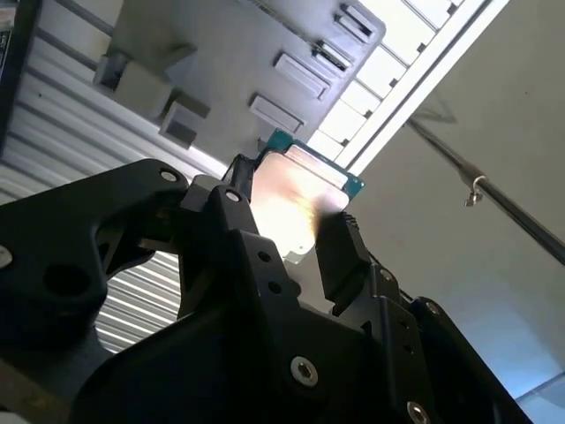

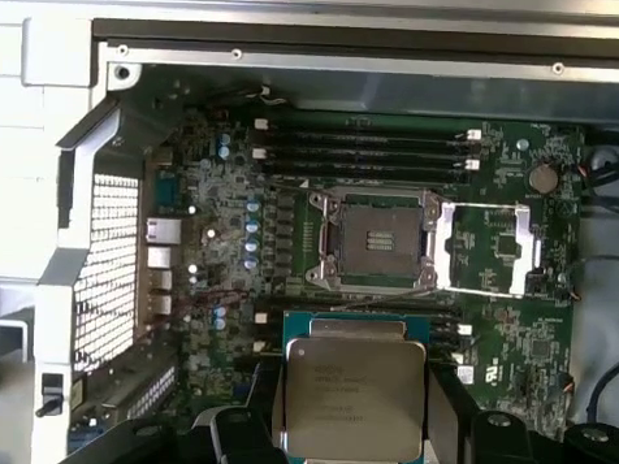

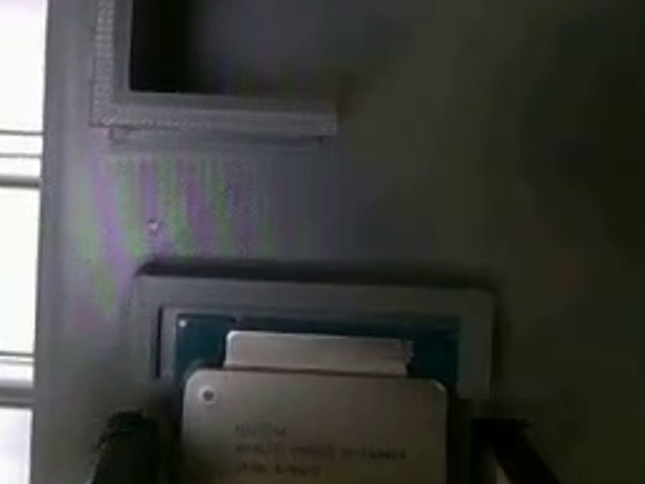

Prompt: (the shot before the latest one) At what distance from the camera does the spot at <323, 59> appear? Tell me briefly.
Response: I'd say 0.221 m.

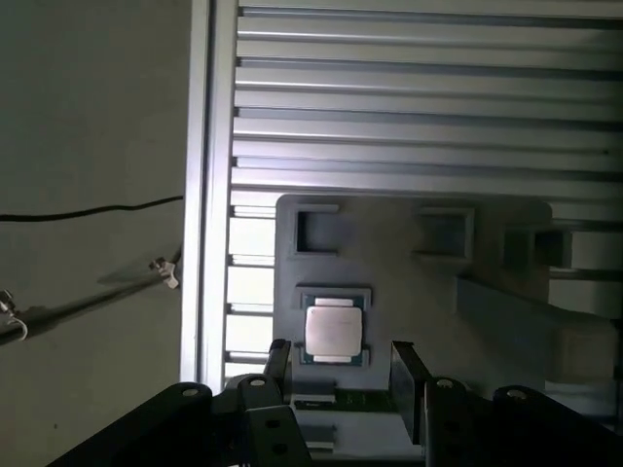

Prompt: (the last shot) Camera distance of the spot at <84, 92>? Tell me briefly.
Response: Somewhere near 1.127 m.

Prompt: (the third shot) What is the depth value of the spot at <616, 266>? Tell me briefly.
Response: Around 0.174 m.

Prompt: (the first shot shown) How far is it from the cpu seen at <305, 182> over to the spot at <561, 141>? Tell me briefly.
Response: They're about 1.552 m apart.

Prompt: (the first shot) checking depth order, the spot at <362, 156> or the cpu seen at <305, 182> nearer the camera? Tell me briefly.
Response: The cpu seen at <305, 182> is nearer the lens.

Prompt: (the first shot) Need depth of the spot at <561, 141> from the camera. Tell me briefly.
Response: 1.281 m, roughly.

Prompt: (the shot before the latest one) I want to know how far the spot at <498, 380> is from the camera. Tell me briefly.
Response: It's 0.175 m away.

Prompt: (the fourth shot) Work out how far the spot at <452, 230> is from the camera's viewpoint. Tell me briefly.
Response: About 0.290 m from the camera.

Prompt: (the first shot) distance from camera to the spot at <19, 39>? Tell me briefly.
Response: It's about 0.317 m away.

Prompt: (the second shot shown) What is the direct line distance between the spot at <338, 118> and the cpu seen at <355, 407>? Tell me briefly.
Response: Estimated: 0.250 m.

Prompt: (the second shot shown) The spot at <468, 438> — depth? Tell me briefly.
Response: The spot at <468, 438> sits about 0.110 m away.

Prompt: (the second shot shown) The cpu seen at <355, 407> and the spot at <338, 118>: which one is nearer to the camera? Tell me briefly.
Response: The cpu seen at <355, 407> sits closer.

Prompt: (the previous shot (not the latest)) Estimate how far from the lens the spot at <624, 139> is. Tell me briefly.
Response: Close to 0.171 m.

